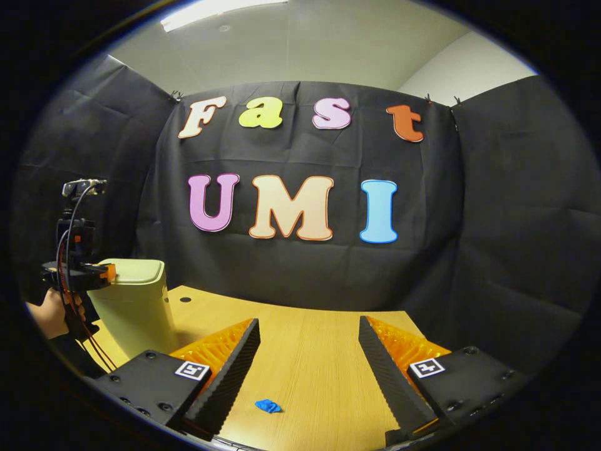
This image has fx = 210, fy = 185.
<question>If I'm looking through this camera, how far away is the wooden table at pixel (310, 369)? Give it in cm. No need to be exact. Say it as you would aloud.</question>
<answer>thirty-nine centimetres</answer>
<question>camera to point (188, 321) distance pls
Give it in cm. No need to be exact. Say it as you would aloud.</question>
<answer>fifty-seven centimetres</answer>
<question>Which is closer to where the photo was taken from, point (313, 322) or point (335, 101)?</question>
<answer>point (313, 322)</answer>
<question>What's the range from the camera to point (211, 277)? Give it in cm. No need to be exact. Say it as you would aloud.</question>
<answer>eighty-nine centimetres</answer>
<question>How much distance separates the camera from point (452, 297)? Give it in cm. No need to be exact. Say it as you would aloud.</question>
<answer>sixty-nine centimetres</answer>
